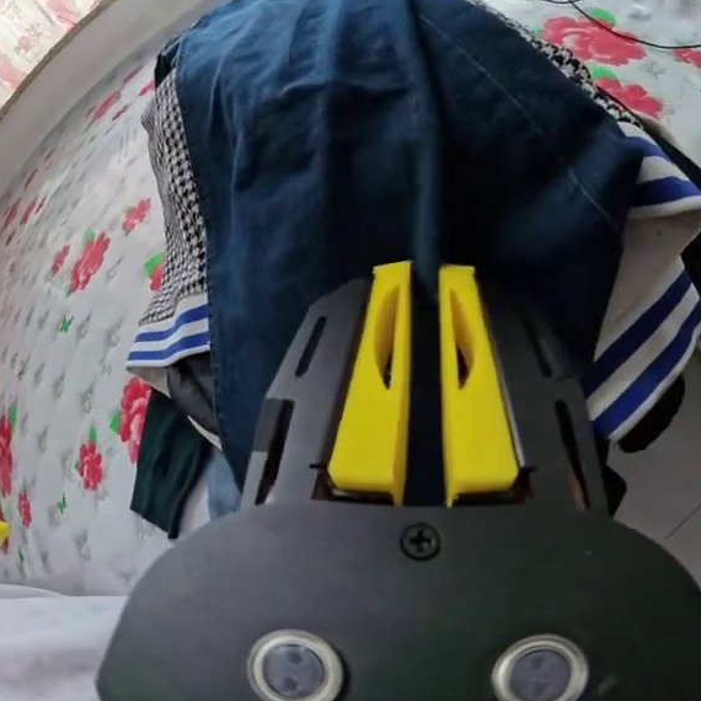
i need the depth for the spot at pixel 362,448 Roughly 2.8 inches
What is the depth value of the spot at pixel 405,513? Roughly 2.2 inches
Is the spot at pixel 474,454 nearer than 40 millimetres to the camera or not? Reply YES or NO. NO
